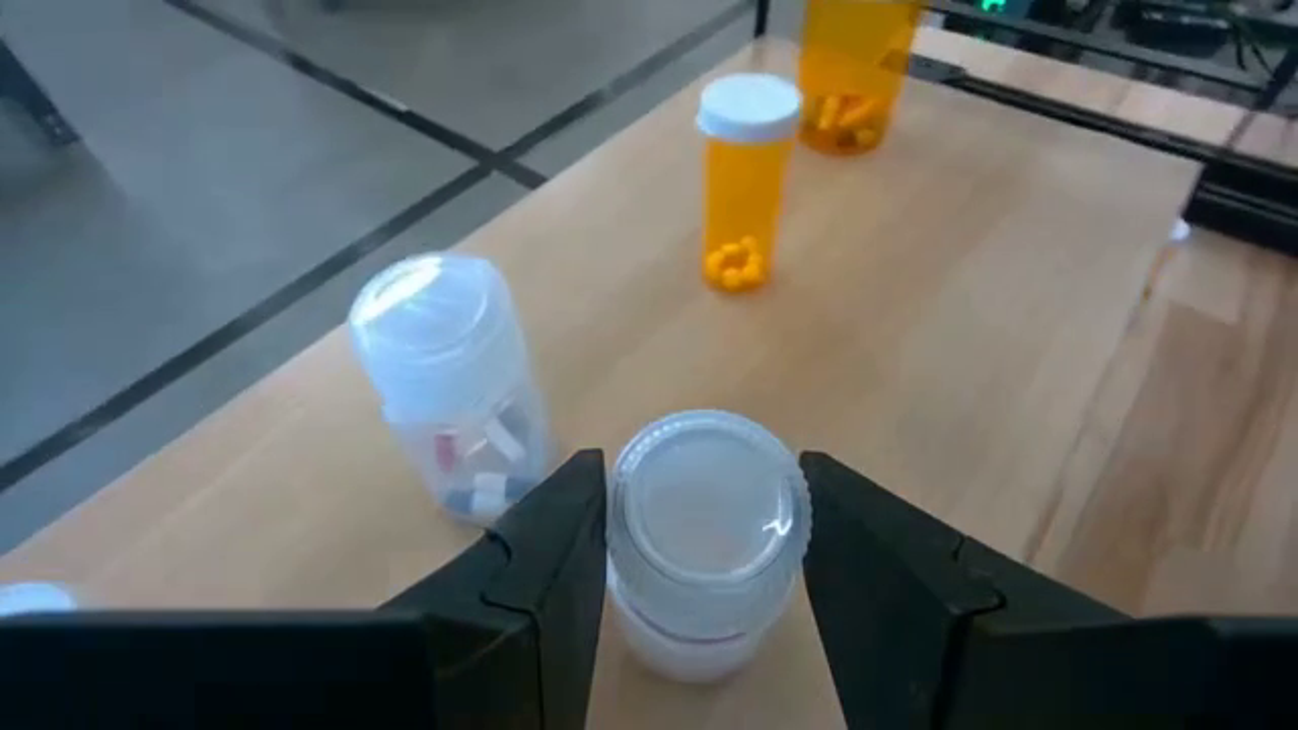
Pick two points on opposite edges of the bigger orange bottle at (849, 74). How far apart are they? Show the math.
True size: about 3.9 cm
Opposite edges: (798, 69), (902, 81)
Size in pixels = sqrt((902 - 798)^2 + (81 - 69)^2) = 105 px
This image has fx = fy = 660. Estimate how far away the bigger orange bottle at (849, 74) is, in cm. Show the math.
Depth = focal length * true size / size in pixels = 660 * 3.9 / 105 = 24.5 cm
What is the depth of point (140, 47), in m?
2.375
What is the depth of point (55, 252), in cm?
167.8
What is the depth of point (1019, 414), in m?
0.179
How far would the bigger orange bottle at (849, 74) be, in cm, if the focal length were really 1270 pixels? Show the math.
Depth = focal length * true size / size in pixels = 1270 * 3.9 / 105 = 47.2 cm
